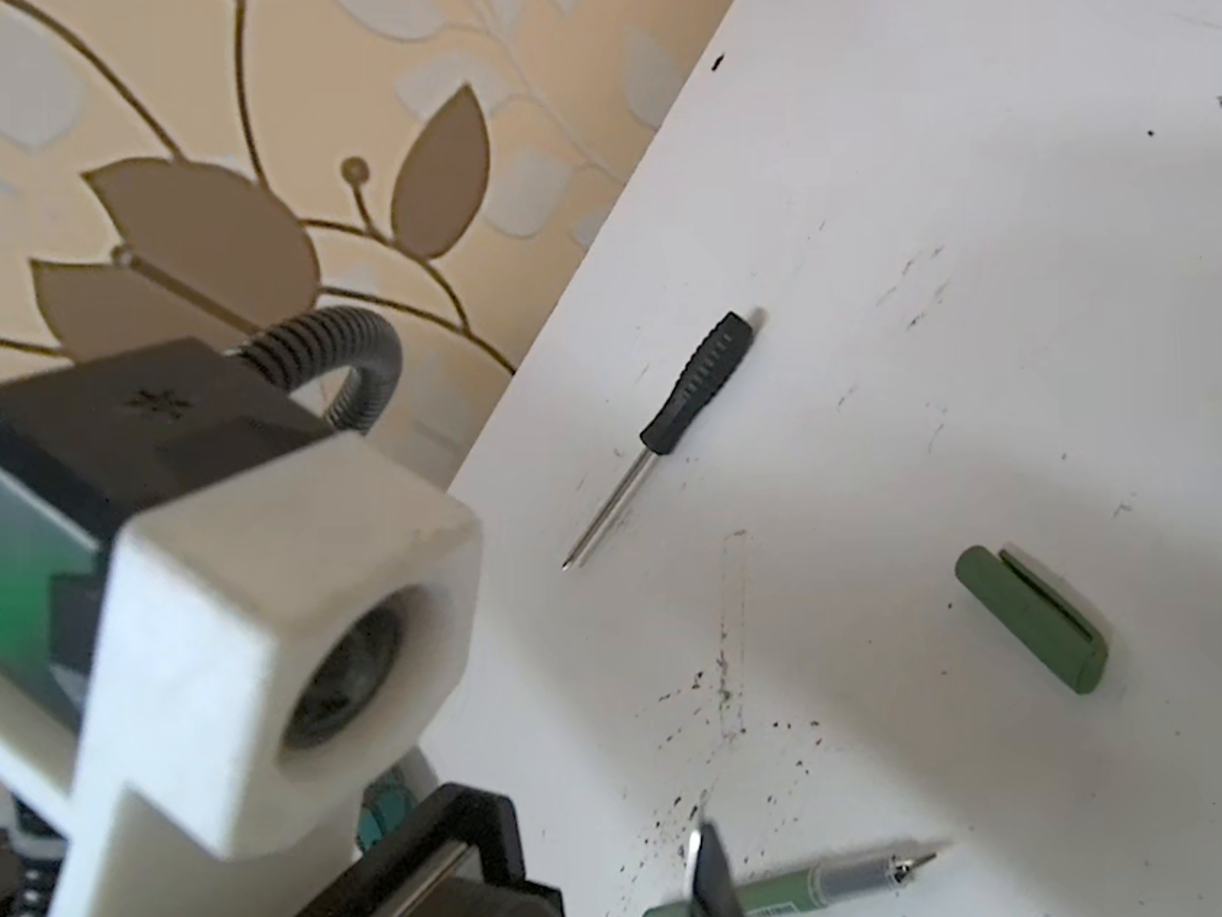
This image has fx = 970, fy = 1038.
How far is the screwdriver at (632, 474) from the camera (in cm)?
46.9
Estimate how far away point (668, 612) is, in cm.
42.4
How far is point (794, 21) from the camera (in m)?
0.578
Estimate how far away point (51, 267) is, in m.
0.562
